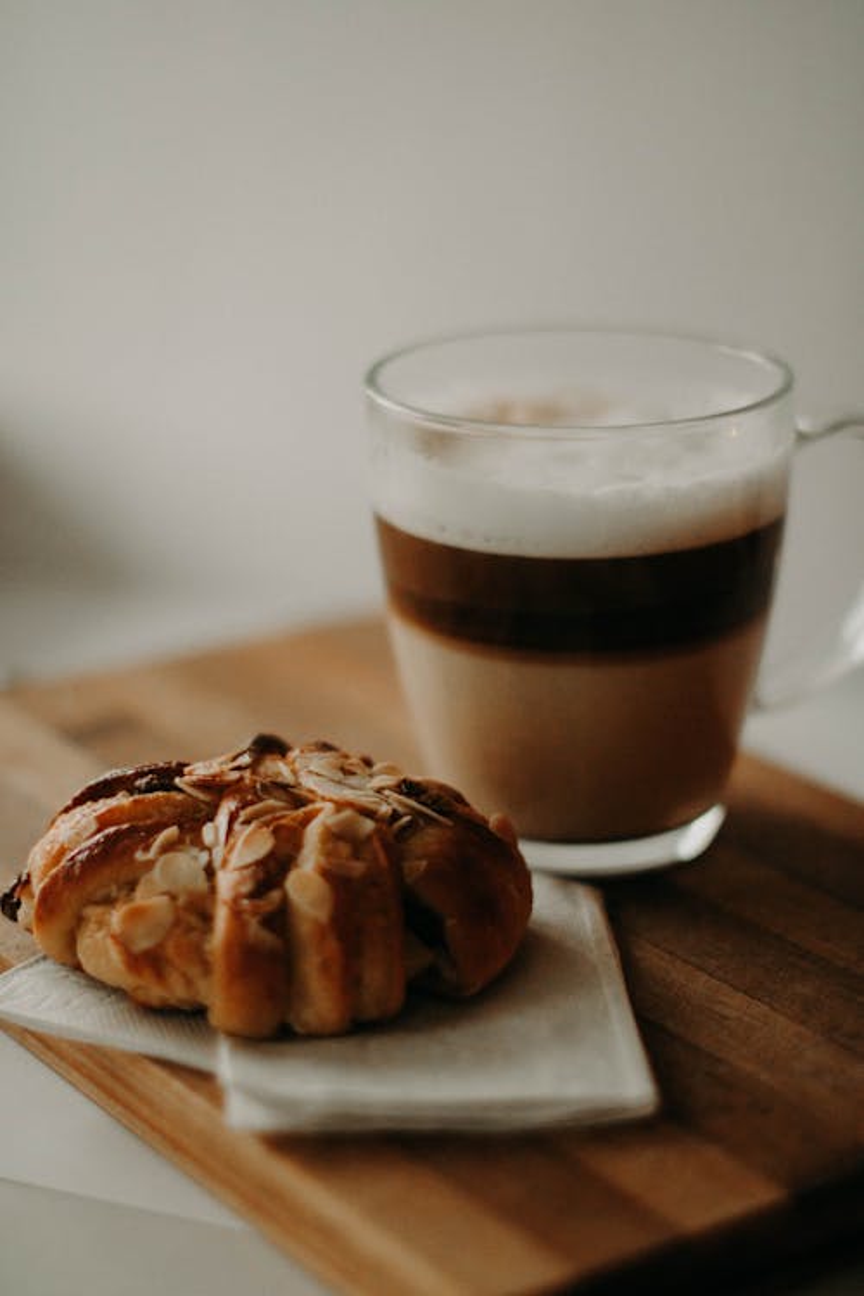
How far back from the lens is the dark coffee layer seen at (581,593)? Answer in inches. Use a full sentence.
The dark coffee layer seen at (581,593) has a depth from the camera of 18.6 inches.
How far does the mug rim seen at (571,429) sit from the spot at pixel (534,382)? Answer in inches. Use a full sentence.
From the spot at pixel (534,382) to the mug rim seen at (571,429) it is 3.3 inches.
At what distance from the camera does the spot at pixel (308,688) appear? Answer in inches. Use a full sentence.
The camera sees the spot at pixel (308,688) at a depth of 23.9 inches.
